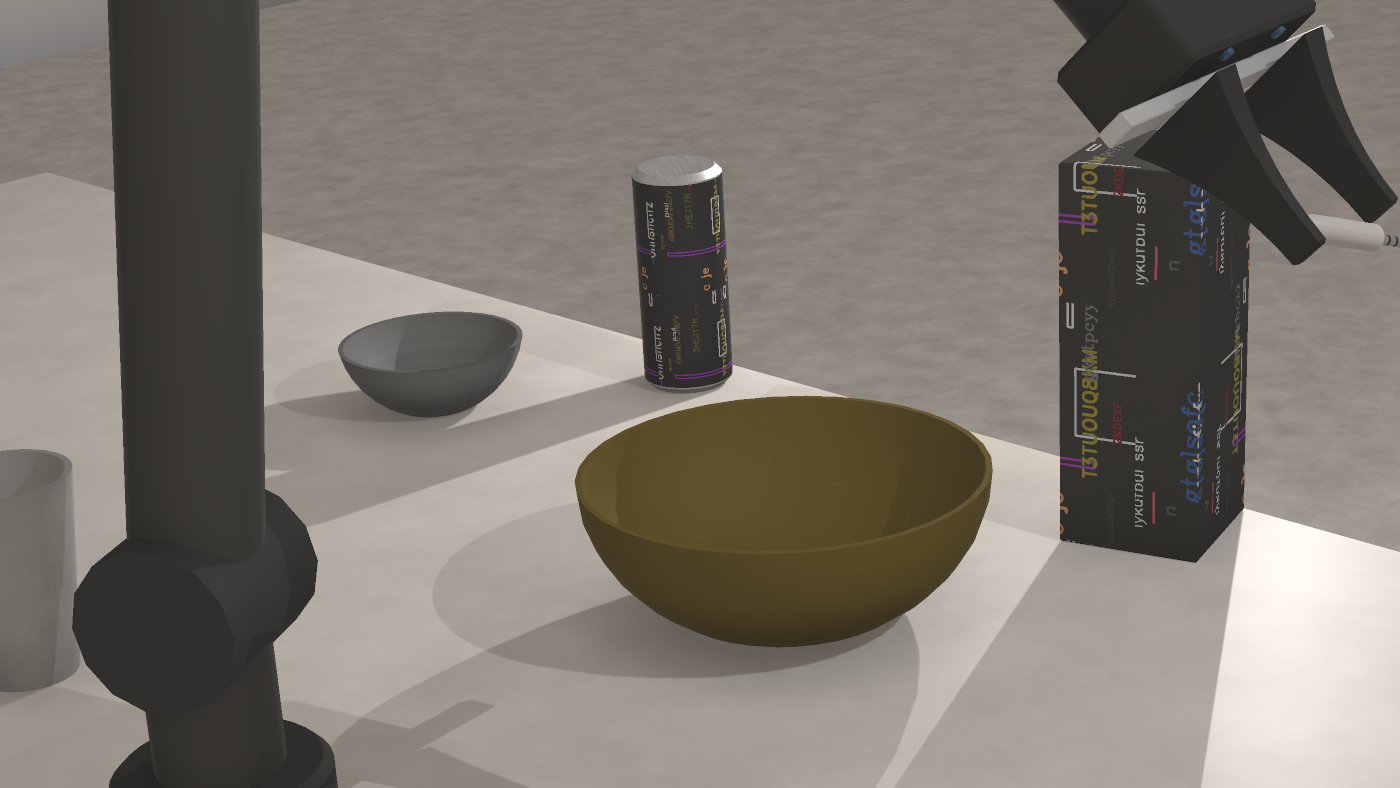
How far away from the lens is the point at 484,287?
4176 mm

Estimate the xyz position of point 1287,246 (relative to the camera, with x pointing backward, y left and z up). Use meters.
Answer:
(-0.790, -0.185, 0.047)

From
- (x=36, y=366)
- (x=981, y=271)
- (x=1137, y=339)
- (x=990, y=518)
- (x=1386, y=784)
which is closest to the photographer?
(x=1386, y=784)

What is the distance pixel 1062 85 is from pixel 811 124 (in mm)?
4302

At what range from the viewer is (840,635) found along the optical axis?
1135mm

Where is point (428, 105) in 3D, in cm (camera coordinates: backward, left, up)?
(-542.6, 58.8, 62.5)

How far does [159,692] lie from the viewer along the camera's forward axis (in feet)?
3.153

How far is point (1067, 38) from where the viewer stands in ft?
18.709

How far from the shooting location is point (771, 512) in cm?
126.2

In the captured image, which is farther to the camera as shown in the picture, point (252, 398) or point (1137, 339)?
point (1137, 339)

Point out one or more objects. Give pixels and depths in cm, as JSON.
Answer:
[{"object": "plug", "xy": [1353, 233], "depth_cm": 80.1}, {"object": "bowl", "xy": [429, 352], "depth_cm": 153.1}]

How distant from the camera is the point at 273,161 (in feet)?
16.544

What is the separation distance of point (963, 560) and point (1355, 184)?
0.453 m

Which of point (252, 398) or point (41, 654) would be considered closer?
point (252, 398)

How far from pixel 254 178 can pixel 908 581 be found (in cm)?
36.3

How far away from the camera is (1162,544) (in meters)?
1.230

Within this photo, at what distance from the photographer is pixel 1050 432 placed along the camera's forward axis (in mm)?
3420

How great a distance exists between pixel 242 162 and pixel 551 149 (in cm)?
412.9
